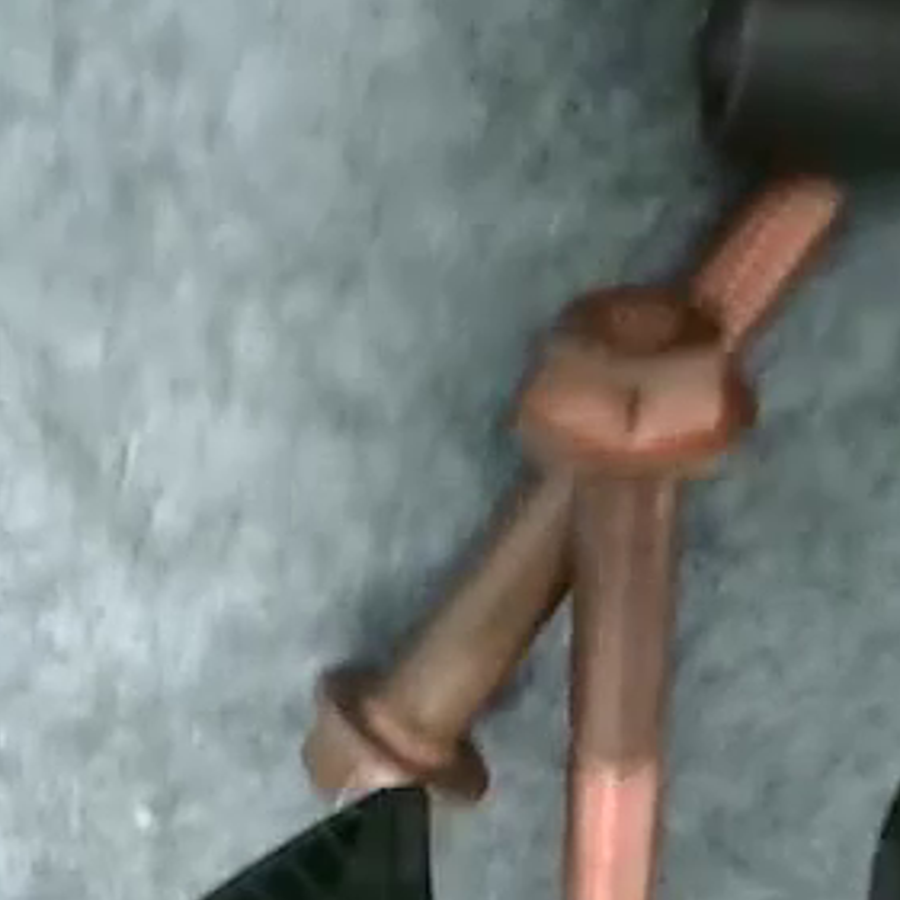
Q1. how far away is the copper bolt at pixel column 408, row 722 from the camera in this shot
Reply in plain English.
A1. Roughly 14.2 centimetres.

